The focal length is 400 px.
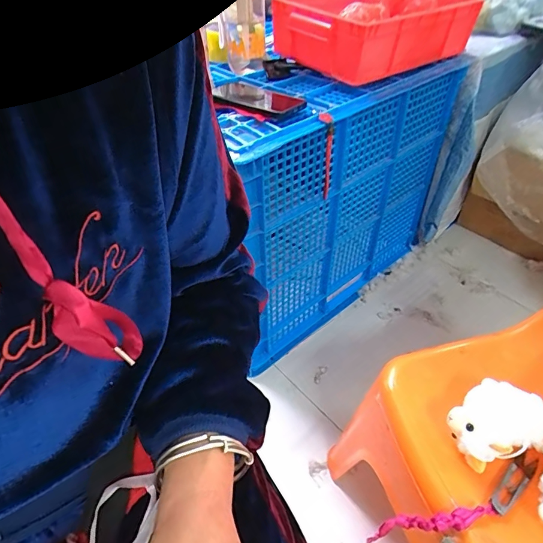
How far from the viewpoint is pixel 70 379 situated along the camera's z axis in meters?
0.252

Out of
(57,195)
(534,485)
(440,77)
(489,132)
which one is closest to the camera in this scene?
(57,195)

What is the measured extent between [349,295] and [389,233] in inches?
7.34

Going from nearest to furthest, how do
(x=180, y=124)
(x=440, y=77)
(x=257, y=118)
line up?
(x=180, y=124) < (x=257, y=118) < (x=440, y=77)

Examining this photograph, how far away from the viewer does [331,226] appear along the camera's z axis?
31.26 inches

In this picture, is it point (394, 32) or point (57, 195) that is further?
point (394, 32)

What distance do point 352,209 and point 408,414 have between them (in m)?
0.449

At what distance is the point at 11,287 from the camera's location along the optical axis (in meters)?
0.209

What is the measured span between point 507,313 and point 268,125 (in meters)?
0.831

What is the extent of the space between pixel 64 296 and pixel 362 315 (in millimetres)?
877

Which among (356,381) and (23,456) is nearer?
(23,456)

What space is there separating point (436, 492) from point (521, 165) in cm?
85.0

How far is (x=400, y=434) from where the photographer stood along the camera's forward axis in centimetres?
47.8

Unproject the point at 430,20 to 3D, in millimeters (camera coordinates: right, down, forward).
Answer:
(279, -441, 699)

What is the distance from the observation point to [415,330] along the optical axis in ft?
3.169

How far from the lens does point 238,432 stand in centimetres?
28.4

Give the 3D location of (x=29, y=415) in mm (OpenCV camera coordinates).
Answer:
(-147, 87, 242)

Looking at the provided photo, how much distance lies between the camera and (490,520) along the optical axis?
407mm

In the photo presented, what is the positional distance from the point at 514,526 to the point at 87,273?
0.471 meters

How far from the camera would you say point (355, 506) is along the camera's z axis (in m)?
0.704

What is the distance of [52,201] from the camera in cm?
20.8

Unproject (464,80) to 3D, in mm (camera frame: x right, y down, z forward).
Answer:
(407, -404, 841)

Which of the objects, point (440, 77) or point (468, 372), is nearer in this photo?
point (468, 372)
